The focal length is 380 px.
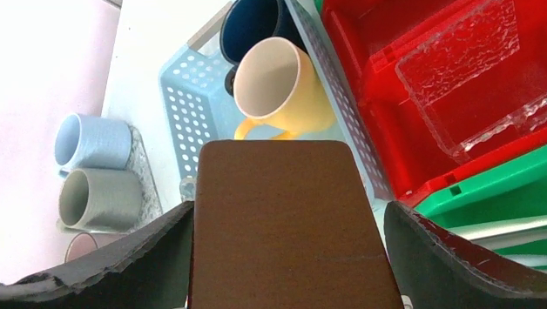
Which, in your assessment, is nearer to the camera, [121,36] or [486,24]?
[486,24]

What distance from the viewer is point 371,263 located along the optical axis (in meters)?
0.103

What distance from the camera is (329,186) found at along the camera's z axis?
0.405 feet

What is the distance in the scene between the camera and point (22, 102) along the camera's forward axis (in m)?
0.690

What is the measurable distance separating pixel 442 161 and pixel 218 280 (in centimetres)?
28.5

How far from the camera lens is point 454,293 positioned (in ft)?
0.264

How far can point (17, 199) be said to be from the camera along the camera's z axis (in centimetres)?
68.3

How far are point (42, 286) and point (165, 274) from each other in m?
0.042

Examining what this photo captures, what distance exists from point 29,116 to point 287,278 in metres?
0.751

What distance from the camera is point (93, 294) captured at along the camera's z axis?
7.1cm

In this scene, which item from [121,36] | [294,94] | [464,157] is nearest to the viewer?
[464,157]

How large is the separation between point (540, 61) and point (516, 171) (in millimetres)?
129

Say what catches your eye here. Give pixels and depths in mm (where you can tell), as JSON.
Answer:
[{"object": "dark blue mug", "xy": [256, 17], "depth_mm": 445}, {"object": "red bin", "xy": [374, 43]}, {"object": "cream mug", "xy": [277, 86], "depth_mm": 385}, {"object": "dark brown board", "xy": [287, 243], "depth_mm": 107}, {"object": "light blue basket", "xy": [191, 104], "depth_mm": 523}]

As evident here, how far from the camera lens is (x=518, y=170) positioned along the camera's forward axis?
0.236m

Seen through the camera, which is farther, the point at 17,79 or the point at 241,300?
the point at 17,79

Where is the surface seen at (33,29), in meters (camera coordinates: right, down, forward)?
(-0.434, -0.227, 0.704)

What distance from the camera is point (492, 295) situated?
0.064 metres

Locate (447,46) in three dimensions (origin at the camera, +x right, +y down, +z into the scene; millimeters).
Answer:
(136, -84, 288)
